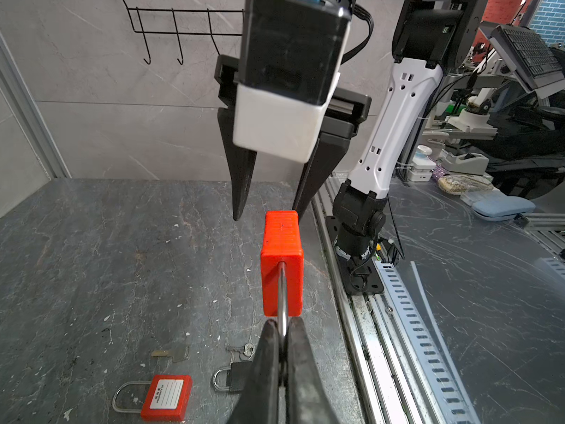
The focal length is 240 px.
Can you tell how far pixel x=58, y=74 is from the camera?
I'd estimate 0.57 m.

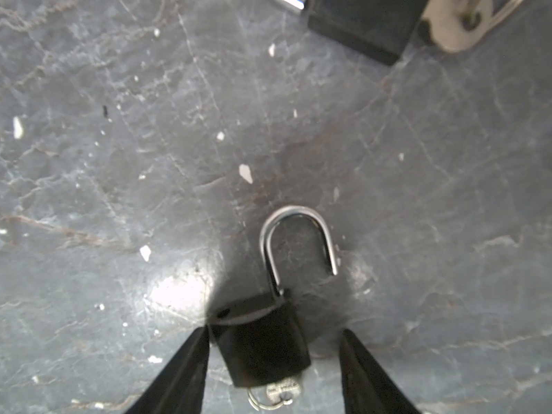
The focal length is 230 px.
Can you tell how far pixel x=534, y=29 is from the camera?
I'd estimate 0.07 m.

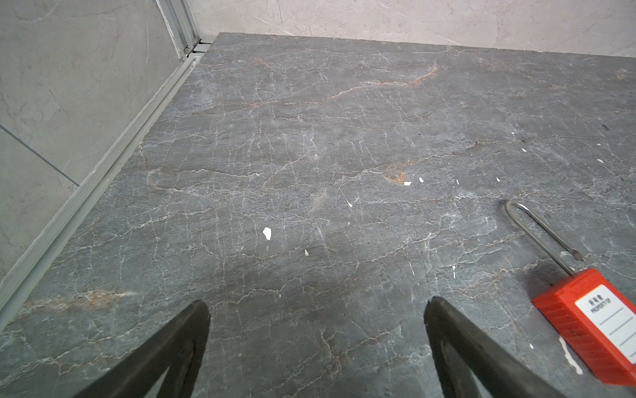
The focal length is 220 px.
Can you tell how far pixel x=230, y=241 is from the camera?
I'd estimate 0.17 m.

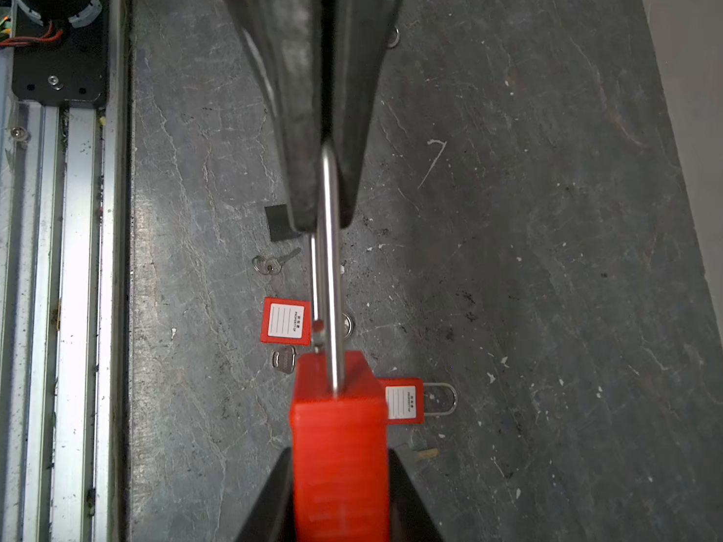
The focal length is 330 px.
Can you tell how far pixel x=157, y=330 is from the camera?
I'd estimate 0.28 m.

